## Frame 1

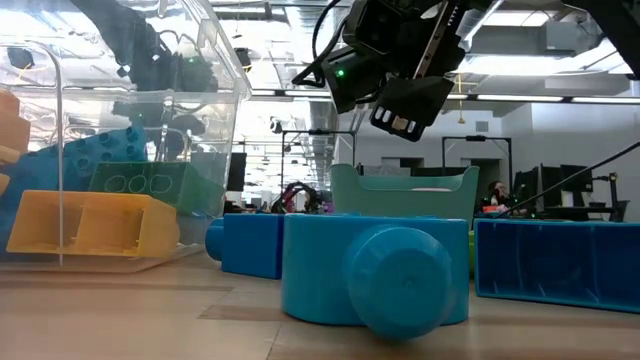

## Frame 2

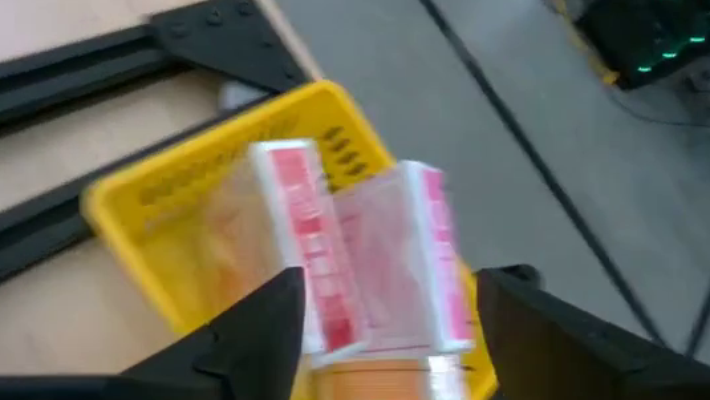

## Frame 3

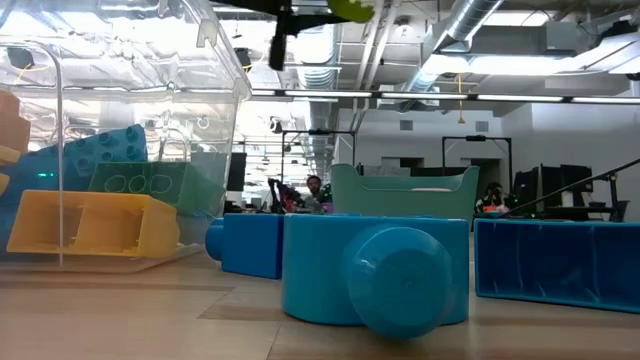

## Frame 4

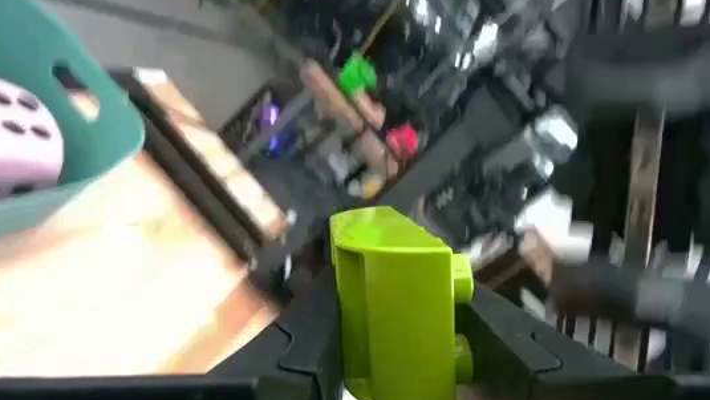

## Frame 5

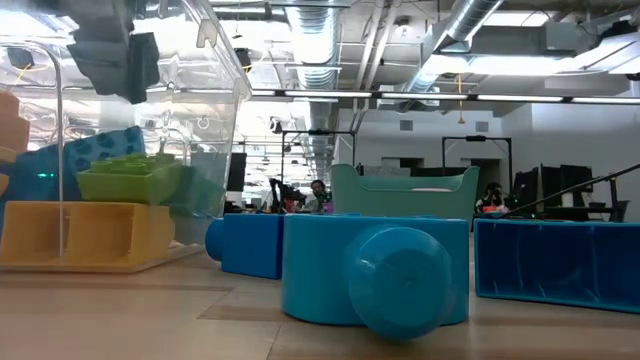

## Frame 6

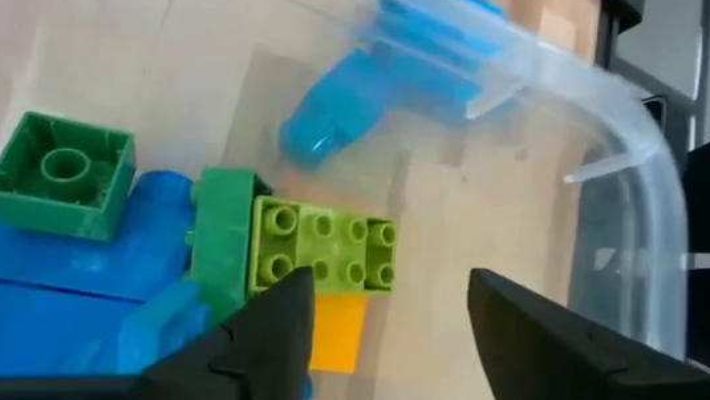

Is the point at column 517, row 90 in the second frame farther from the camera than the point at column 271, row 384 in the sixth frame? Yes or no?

yes

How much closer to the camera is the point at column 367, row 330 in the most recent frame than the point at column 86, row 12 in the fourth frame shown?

218.6 cm

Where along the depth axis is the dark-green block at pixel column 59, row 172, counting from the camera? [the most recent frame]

approximately 13.7 cm

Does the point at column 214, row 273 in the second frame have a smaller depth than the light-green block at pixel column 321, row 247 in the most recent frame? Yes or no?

no

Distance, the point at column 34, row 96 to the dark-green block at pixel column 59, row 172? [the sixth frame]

approximately 7.2 cm

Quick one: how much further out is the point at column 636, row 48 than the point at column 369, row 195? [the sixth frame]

approximately 145.1 cm

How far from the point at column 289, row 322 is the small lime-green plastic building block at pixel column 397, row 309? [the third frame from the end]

approximately 1.9 cm

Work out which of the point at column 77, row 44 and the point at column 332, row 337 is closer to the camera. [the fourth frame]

the point at column 332, row 337

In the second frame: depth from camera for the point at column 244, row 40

approximately 22.4 cm

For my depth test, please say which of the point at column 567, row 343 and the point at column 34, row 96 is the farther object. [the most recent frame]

the point at column 34, row 96

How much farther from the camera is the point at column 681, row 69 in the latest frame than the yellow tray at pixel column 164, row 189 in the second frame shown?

160.6 cm

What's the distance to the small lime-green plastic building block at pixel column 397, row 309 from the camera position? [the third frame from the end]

approximately 7.5 cm

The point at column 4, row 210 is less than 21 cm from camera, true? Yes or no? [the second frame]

yes

